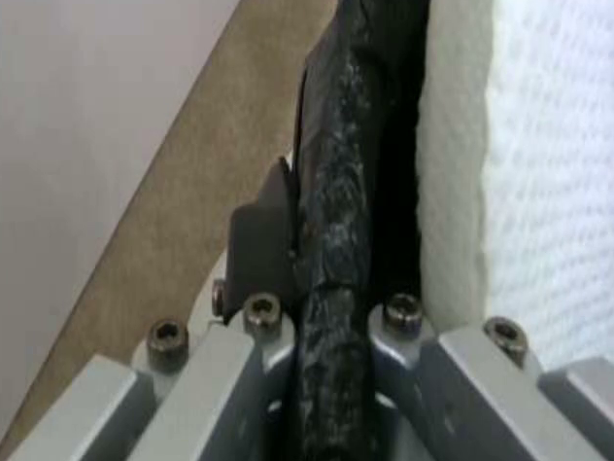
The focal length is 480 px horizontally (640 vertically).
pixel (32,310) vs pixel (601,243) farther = pixel (32,310)
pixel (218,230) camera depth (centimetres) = 61.5
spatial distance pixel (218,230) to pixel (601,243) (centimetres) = 49.9
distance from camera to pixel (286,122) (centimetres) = 73.3
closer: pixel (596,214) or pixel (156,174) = pixel (596,214)
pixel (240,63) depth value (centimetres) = 77.3
